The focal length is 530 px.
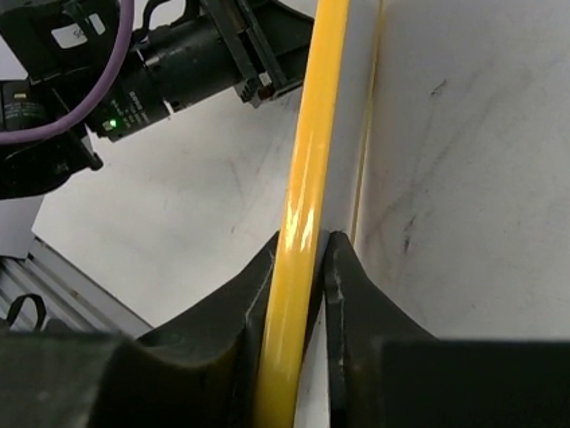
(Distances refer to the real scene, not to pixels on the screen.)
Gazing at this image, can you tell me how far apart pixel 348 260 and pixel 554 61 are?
27.9 centimetres

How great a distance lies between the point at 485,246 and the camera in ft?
1.058

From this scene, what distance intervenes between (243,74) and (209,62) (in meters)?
0.028

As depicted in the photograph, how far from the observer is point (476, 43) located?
0.363 meters

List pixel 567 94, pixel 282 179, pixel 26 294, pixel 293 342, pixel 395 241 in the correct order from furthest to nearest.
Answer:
1. pixel 26 294
2. pixel 282 179
3. pixel 395 241
4. pixel 567 94
5. pixel 293 342

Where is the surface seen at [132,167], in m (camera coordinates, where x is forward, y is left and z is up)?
(0.652, 0.183, 0.057)

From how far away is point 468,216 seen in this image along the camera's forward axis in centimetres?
33.5

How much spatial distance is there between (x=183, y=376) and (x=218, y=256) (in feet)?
1.492

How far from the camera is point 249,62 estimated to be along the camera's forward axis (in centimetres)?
37.3

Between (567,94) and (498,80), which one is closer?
(567,94)

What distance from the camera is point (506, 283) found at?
0.308 m

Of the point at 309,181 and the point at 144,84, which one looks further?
the point at 144,84

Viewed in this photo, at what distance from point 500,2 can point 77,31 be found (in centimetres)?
28.7

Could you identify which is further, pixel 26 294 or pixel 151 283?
pixel 26 294

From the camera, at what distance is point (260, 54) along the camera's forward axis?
0.375 m

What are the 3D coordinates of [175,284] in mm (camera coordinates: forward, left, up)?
(532, 106, -69)

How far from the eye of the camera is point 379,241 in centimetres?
37.8

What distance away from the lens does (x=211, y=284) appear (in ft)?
1.620

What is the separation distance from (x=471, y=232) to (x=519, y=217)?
3.2cm

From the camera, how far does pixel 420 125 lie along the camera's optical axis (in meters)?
0.379

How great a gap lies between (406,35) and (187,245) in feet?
0.947

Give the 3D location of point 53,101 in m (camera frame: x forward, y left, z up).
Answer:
(0.360, 0.154, 0.075)

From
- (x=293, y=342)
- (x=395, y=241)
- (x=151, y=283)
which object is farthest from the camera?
(x=151, y=283)
